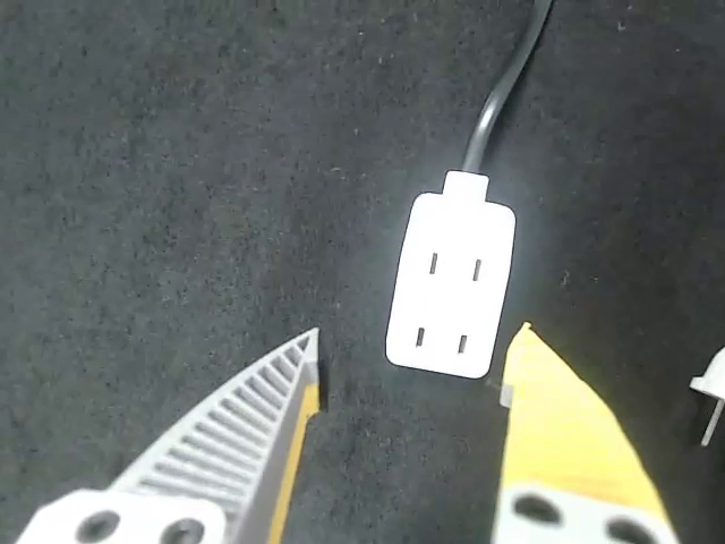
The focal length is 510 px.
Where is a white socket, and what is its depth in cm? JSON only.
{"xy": [453, 278], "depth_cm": 13.9}
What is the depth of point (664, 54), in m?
0.150
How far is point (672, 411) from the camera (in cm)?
16.4
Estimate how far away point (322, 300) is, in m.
0.160
